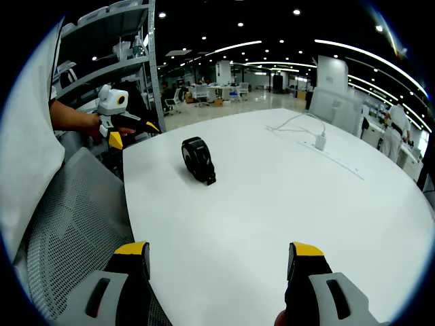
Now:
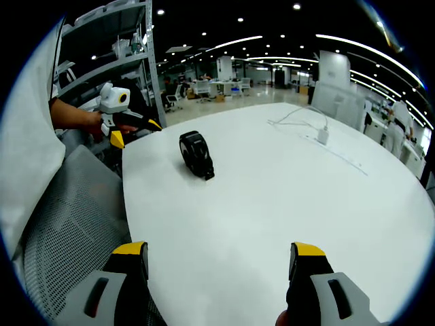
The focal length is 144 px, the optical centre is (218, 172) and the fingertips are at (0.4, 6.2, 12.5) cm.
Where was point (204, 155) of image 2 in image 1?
[206, 160]
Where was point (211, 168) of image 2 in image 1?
[213, 173]
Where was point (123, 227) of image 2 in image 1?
[123, 230]
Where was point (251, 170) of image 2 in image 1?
[251, 175]
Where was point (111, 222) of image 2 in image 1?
[111, 224]
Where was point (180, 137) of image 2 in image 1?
[183, 143]
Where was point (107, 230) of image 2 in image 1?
[108, 232]
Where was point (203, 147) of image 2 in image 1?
[206, 153]
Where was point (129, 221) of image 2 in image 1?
[131, 222]
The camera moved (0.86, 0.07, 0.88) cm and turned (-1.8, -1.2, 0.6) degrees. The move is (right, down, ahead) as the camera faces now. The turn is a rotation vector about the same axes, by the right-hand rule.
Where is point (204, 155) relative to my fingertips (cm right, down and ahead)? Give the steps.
Same point in image 1: (206, 160)
Lens distortion: small
Without the rotation = (206, 160) rotated by (1.8, 1.2, -0.6) degrees = (209, 156)
Parallax in x = 209 − 204 = 5 px, too small to triangulate
Depth by eye ≈ 28.6 cm
Right of the camera ≈ -2.9 cm
Down from the camera ≈ -3.5 cm
Offset = (right, down, depth) − fingertips = (-2.9, -3.5, 28.6) − (0.4, 6.2, 12.5) = (-3.3, -9.7, 16.1) cm
Between the fingers? no
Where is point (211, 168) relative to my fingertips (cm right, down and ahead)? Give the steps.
Same point in image 1: (213, 173)
Lens distortion: small
Without the rotation = (213, 173) rotated by (1.8, 1.2, -0.6) degrees = (216, 169)
Parallax in x = 216 − 211 = 5 px, too small to triangulate
Depth by eye ≈ 30.0 cm
Right of the camera = (x − centre x) × depth ÷ focal length = (211 − 218) × 30.0 ÷ 144 = -1.5 cm
Down from the camera = (y − centre y) × depth ÷ focal length = (168 − 172) × 30.0 ÷ 144 = -0.8 cm
Offset = (right, down, depth) − fingertips = (-1.5, -0.8, 30.0) − (0.4, 6.2, 12.5) = (-1.9, -7.0, 17.5) cm
Between the fingers? no
